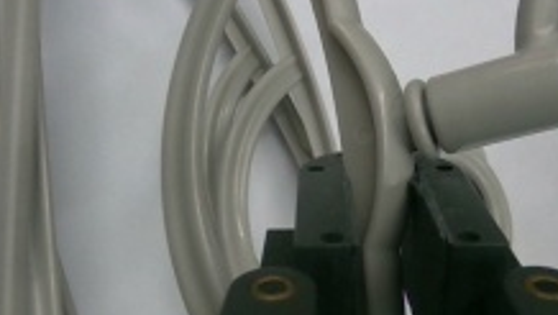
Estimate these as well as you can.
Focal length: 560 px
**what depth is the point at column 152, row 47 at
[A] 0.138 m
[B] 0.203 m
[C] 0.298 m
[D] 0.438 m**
B

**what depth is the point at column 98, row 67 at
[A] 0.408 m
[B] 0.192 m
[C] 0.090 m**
B

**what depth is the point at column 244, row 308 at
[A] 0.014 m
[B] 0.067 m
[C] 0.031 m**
B

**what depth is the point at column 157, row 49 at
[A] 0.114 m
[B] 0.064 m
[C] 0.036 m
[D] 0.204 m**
D

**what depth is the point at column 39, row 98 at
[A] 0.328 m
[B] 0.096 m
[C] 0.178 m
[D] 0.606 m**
C

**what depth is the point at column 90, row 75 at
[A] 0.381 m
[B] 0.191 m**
B

